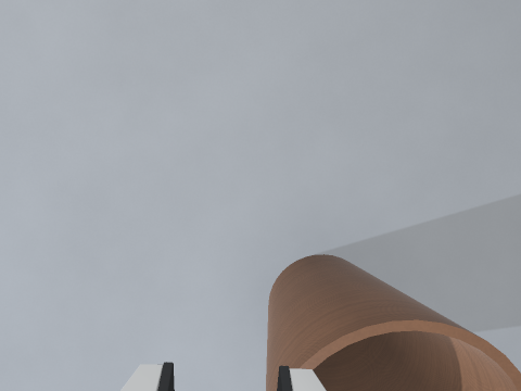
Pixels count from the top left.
[request] Wrist camera view: which way, up or down, to aim the gripper at pixel [297, 33]?
[reply] up
[request] How far must you still advance to be level with the cup?
[reply] ~3.7 centimeters
[request] how far from pixel [84, 380] are the gripper tips right now
[reply] ~16.4 centimeters
[request] Would you need to slide right to line up with the cup?
[reply] yes
[request] Checking: how far is pixel [297, 33] from my camera right now?
[reply] ~19.2 centimeters
[request] With respect to the gripper, is pixel [297, 33] located on the left or on the right?
[reply] right
